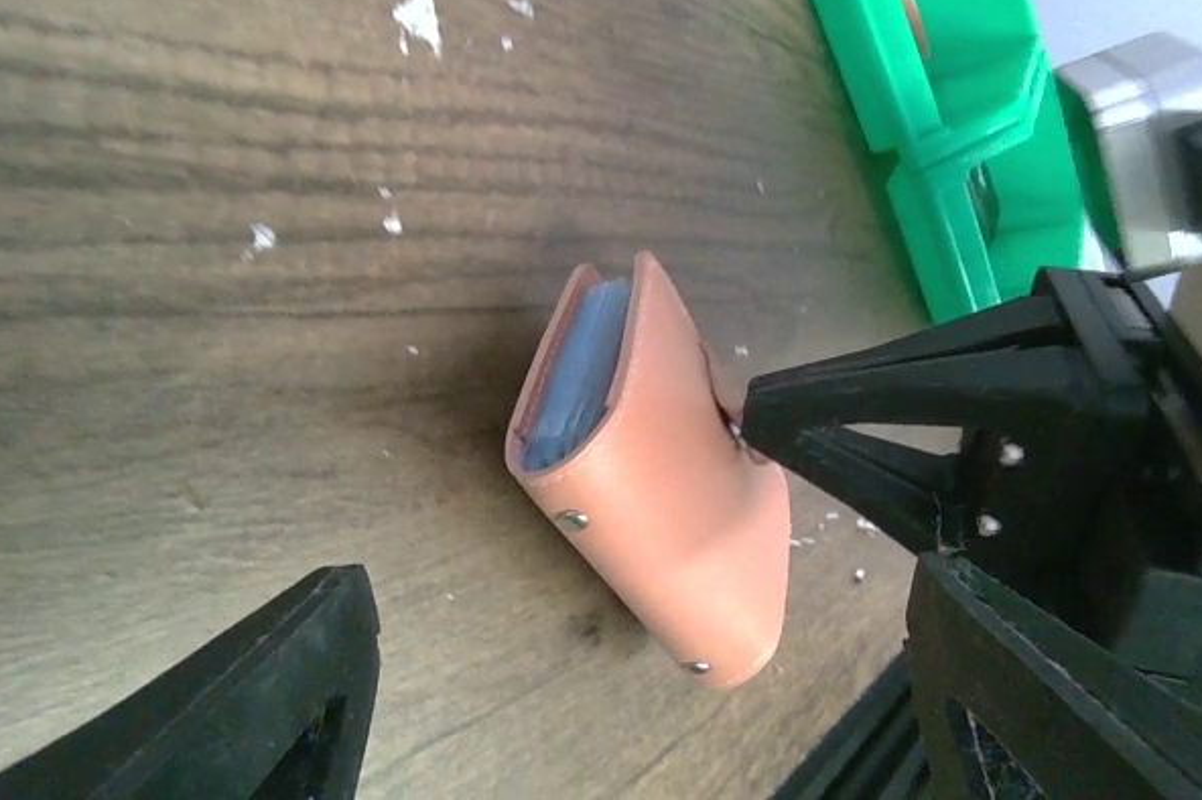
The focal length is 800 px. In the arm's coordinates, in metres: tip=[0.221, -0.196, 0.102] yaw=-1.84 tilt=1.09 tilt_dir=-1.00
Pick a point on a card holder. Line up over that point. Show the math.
Card holder: pixel (662, 500)
Spot straight below the gripper: (253, 588)
Gap right in the picture ≈ 0.071 m
Gap up in the picture ≈ 0.018 m
Picture right, in the arm's axes = (cos(yaw), sin(yaw)) = (cos(-1.84), sin(-1.84)) = (-0.266, -0.964)
Picture up, in the arm's axes = (-sin(yaw), cos(yaw)) = (0.964, -0.266)
Move = gap right * picture right + gap up * picture up = 0.071 * (-0.266, -0.964) + 0.018 * (0.964, -0.266) = (-0.002, -0.073) m
Goal = tip + move = (0.221, -0.196) + (-0.002, -0.073) = (0.219, -0.269) m
Distance to move = sqrt((-0.002)^2 + (-0.073)^2) = 0.073 m
Lined up already (within 0.02 m)? 0.073 >= 0.02, so no
